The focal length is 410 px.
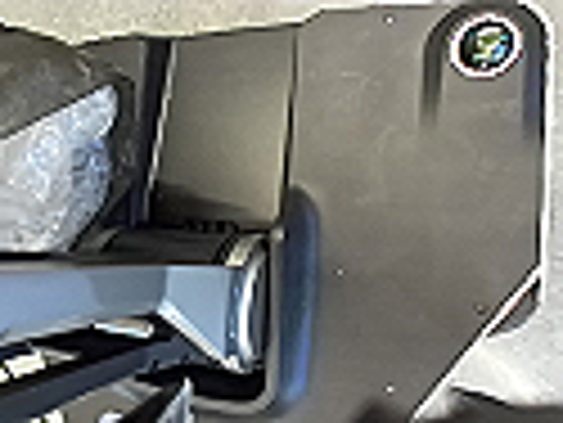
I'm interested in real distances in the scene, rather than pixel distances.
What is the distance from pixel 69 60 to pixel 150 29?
1.694 ft

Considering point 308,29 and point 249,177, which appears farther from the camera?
point 249,177

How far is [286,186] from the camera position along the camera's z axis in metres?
0.41

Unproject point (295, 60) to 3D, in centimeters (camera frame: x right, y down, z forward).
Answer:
(1.4, -15.8, 42.6)

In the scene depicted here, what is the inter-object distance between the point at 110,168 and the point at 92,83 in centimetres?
10.4

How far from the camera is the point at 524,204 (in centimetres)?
35.7

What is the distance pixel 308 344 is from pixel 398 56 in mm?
287

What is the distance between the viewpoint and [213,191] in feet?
1.56

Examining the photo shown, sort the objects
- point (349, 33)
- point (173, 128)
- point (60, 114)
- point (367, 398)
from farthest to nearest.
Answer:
point (173, 128)
point (349, 33)
point (367, 398)
point (60, 114)

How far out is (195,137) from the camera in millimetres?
494

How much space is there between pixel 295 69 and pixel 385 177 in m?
0.15

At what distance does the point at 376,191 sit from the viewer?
389 millimetres

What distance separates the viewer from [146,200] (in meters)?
0.49

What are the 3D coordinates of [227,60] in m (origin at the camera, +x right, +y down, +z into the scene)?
(-0.068, -0.188, 0.504)

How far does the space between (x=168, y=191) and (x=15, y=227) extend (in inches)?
8.06

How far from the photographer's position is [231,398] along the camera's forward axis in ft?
1.26

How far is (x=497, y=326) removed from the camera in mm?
361

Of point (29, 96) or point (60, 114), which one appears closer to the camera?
point (29, 96)

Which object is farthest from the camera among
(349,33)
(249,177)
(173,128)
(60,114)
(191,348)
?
(173,128)

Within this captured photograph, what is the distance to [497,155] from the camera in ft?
1.20

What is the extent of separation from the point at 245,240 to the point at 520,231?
234 millimetres

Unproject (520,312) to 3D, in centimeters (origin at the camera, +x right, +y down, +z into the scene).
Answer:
(20.7, 8.8, 36.5)

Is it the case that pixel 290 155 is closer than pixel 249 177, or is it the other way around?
pixel 290 155
